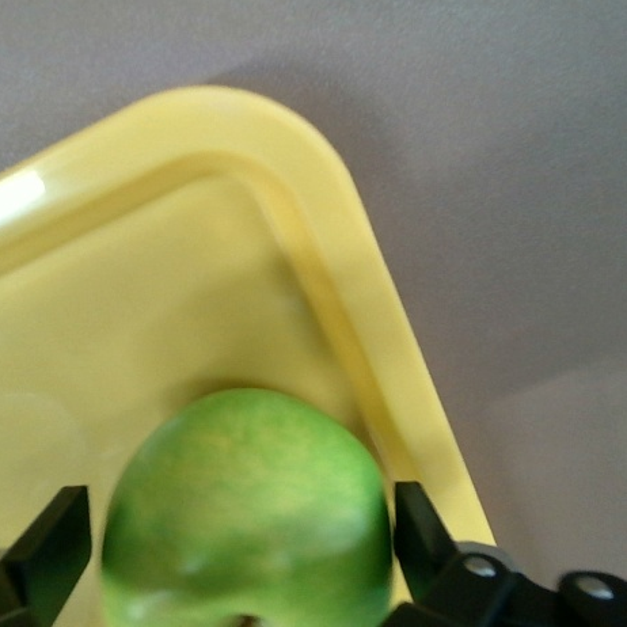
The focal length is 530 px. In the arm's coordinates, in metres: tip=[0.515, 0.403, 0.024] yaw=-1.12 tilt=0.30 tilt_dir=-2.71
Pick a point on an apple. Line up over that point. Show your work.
Apple: pixel (249, 506)
Going straight down, the gripper lands at: (246, 442)
Offset right in the picture ≈ 0.005 m
Offset up in the picture ≈ 0.028 m, ignoring height (the point only appears below the landing spot because of the viewpoint)
Picture right, in the arm's axes = (cos(yaw), sin(yaw)) = (cos(-1.12), sin(-1.12)) = (0.436, -0.900)
Picture up, in the arm's axes = (-sin(yaw), cos(yaw)) = (0.900, 0.436)
Move = offset right * picture right + offset up * picture up = 0.005 * (0.436, -0.900) + 0.028 * (0.900, 0.436) = (0.027, 0.008) m
Goal = tip + move = (0.515, 0.403) + (0.027, 0.008) = (0.542, 0.411) m
Length of the move = sqrt(0.027^2 + 0.008^2) = 0.028 m
Lined up already (within 0.02 m)? 0.028 >= 0.02, so no
